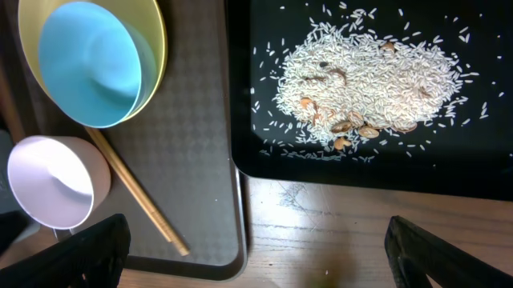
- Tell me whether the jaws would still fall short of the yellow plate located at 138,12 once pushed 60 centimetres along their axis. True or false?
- False
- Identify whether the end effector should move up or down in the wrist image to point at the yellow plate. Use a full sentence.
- In the camera picture, the vertical way to aim at the yellow plate is up.
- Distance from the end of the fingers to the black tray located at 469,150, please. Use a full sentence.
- The Euclidean distance from the gripper fingertips to the black tray located at 469,150 is 24.9 centimetres.
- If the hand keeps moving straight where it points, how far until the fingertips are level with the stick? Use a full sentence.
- The forward offset of the stick from the gripper's fingertips along the gripper's axis is 22.2 centimetres.
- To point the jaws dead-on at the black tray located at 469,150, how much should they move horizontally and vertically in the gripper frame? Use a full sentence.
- The alignment correction needed for the black tray located at 469,150 in gripper coordinates is 19.9 centimetres to the right and 3.5 centimetres down.
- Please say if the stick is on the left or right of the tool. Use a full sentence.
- With respect to the fingers, the stick is located on the left.
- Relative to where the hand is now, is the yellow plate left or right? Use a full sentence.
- The yellow plate is positioned to the gripper's left.
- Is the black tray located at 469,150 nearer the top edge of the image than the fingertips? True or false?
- True.
